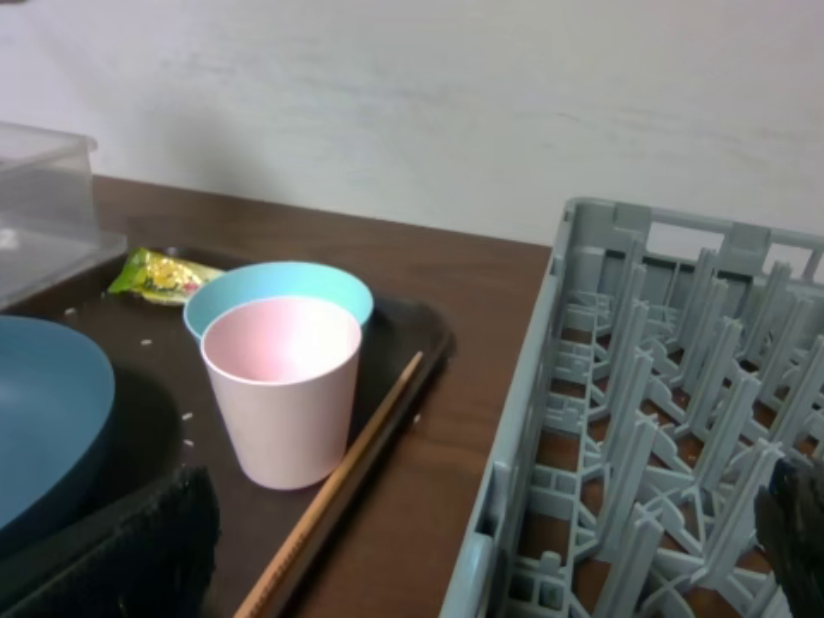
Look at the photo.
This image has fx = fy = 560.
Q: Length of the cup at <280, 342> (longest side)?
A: around 4 inches
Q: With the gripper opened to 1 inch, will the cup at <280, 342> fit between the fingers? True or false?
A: false
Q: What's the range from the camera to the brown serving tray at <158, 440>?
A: around 12 inches
